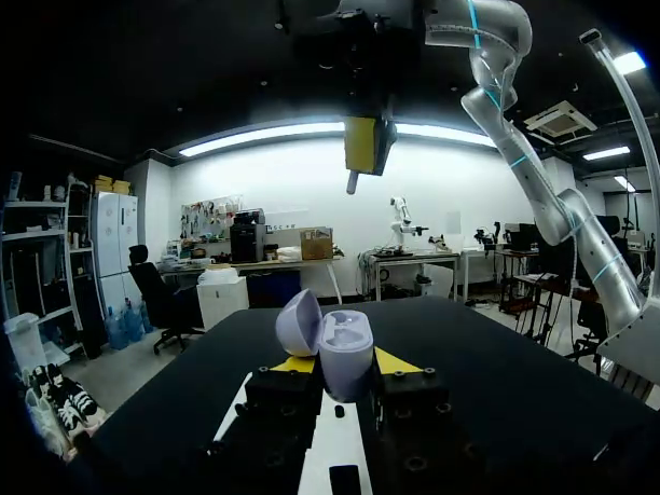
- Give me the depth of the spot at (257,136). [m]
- I'd say 2.738 m.
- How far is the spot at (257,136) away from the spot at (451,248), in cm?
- My estimate is 289.4 cm.
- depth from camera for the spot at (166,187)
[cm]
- About 308.8 cm from the camera.
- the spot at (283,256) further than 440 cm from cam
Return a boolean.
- False
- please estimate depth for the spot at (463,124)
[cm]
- Close to 262.6 cm.
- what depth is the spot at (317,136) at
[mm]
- The camera is 3076 mm from the spot at (317,136).
